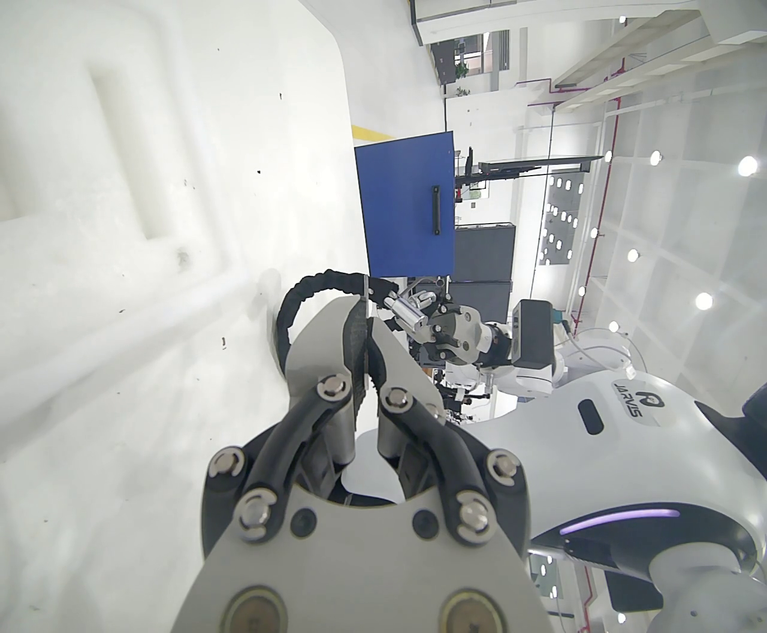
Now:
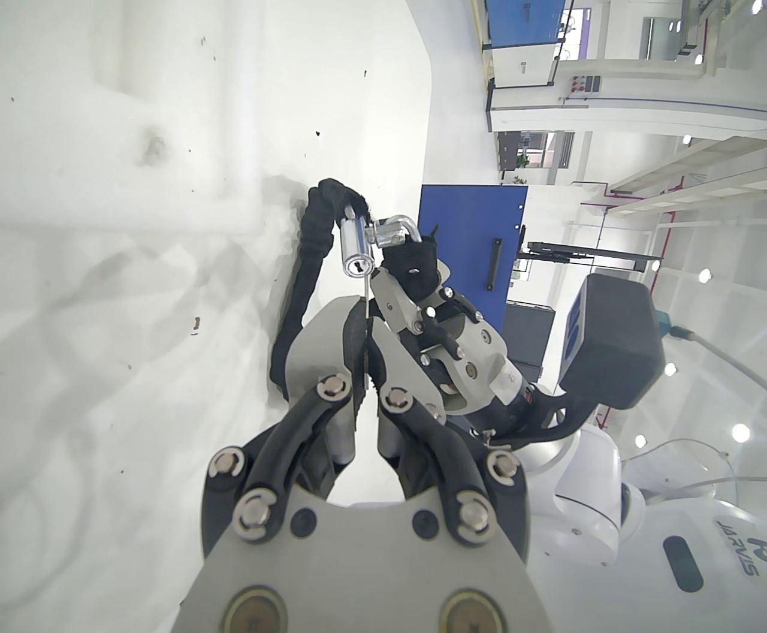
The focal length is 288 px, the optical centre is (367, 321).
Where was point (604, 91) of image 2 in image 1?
out of view
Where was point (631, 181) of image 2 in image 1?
[574, 73]
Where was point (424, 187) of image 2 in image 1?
[357, 150]
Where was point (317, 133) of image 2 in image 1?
[259, 171]
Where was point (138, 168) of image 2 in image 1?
[181, 275]
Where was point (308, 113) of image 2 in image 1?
[247, 160]
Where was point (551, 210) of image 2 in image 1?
[499, 118]
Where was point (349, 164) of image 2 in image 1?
[288, 180]
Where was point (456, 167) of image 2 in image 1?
[394, 95]
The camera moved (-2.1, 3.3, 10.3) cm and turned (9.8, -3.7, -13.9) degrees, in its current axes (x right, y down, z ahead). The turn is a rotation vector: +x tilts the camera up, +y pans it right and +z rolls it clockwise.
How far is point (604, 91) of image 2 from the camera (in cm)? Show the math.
Same point in image 1: out of view, so can't triangulate
Estimated depth ≈ 392.2 cm
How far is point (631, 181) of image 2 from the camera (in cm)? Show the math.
Same point in image 1: (574, 73)
Lens distortion: too large to triangulate
Estimated depth ≈ 538.3 cm
